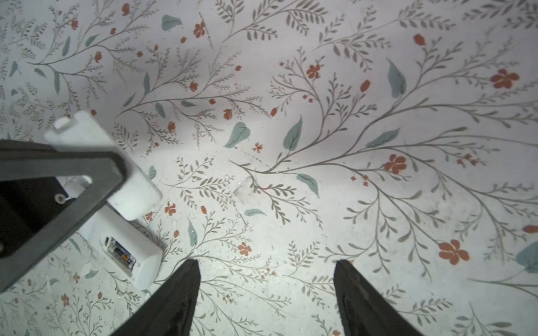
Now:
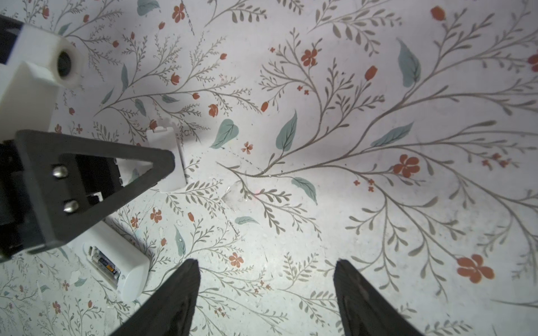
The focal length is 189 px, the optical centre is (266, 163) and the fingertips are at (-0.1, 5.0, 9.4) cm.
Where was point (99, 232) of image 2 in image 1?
[116, 224]
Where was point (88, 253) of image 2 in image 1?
[104, 243]
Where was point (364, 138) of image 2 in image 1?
[359, 140]
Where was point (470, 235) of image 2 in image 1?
[449, 223]
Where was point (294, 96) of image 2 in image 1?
[300, 104]
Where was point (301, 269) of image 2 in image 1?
[304, 256]
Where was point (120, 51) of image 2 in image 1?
[144, 60]
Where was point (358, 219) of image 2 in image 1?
[354, 210]
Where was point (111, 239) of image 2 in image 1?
[126, 231]
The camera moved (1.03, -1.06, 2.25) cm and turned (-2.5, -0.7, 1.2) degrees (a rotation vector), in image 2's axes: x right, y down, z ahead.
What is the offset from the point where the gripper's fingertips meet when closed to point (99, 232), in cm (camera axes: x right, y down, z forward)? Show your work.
In image 1: (116, 224)
Lens distortion: small
With the camera's turn undone = (116, 224) rotated by (2.5, 0.7, -1.2) degrees = (123, 218)
Disparity in x = 123 - 99 = 24 px
Pixels from centre = 123 - 266 = -143 px
Depth = (focal length * move right - pixels from centre * move ahead) / disparity = (189 * 1.03 - (-143) * 2.25) / 24 = (194.67 - (-321.75)) / 24 = 516.42 / 24 = 21.5 cm
Right of the camera ~ -19.2 cm
Down from the camera ~ 7.4 cm
Offset = (right, down, depth) - fingertips = (-19.2, 7.4, 21.5) - (-0.1, 5.0, 9.4) = (-19.1, 2.4, 12.1) cm
Would closing now pinch that exact spot? no
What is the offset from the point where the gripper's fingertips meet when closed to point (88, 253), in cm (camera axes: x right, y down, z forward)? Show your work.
In image 1: (104, 243)
Lens distortion: small
With the camera's turn undone = (104, 243) rotated by (2.5, 0.7, -1.2) degrees = (112, 236)
Disparity in x = 112 - 88 = 24 px
Pixels from centre = 112 - 266 = -154 px
Depth = (focal length * move right - pixels from centre * move ahead) / disparity = (189 * 1.03 - (-154) * 2.25) / 24 = (194.67 - (-346.5)) / 24 = 541.17 / 24 = 22.5 cm
Right of the camera ~ -21.5 cm
Down from the camera ~ 10.1 cm
Offset = (right, down, depth) - fingertips = (-21.5, 10.1, 22.5) - (-0.1, 5.0, 9.4) = (-21.4, 5.1, 13.1) cm
Would closing now pinch that exact spot? no
